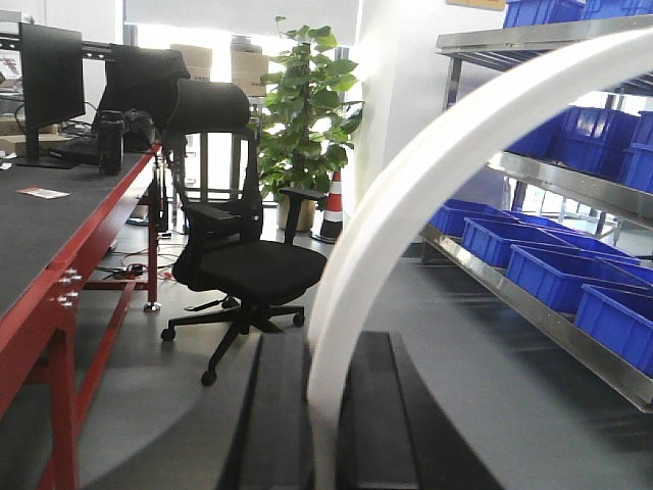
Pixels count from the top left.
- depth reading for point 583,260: 2.3 meters
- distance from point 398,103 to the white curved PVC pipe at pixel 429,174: 3.0 meters
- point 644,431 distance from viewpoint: 1.9 meters
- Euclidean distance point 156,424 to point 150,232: 0.9 meters
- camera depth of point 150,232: 2.2 meters
